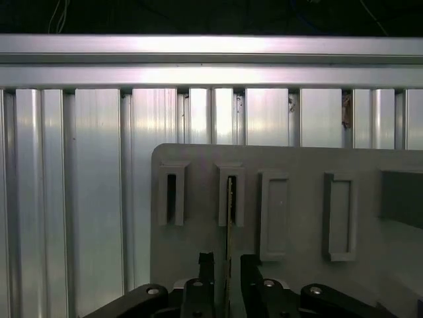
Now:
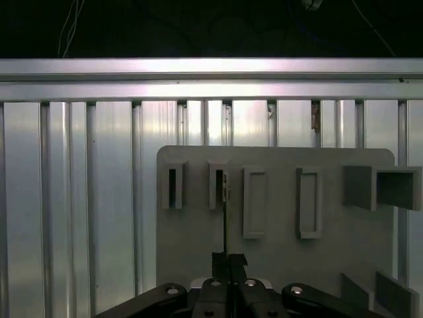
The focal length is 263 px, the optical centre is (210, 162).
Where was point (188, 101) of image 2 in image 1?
[191, 89]
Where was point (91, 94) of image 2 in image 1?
[69, 79]
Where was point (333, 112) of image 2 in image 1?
[368, 104]
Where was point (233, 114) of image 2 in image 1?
[246, 105]
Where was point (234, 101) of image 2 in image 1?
[247, 90]
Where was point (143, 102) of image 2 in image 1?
[134, 90]
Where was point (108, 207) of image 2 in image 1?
[90, 220]
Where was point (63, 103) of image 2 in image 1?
[33, 91]
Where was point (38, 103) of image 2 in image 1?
[1, 91]
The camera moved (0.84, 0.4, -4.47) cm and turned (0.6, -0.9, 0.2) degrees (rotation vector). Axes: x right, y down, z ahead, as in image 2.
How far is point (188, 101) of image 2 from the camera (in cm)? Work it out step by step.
Match in image 1: (191, 89)
Lens distortion: small
Corrected for the turn = (191, 89) rotated by (-0.6, 0.9, -0.2) degrees = (195, 92)
Disparity in y = 92 - 101 = -9 px, too small to triangulate
Estimated depth ~ 23.1 cm
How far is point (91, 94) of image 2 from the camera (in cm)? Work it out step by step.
Match in image 1: (69, 79)
Lens distortion: small
Corrected for the turn = (69, 79) rotated by (-0.6, 0.9, -0.2) degrees = (74, 83)
Disparity in x = 74 - 91 = -17 px
Pixels from centre = 74 - 210 = -136 px
Depth = (focal length * move right - pixels from centre * move ahead) / disparity = (263 * 0.84 - (-136) * (-4.47)) / (-17) = (220.92 - 607.92) / (-17) = -387 / (-17) = 22.8 cm
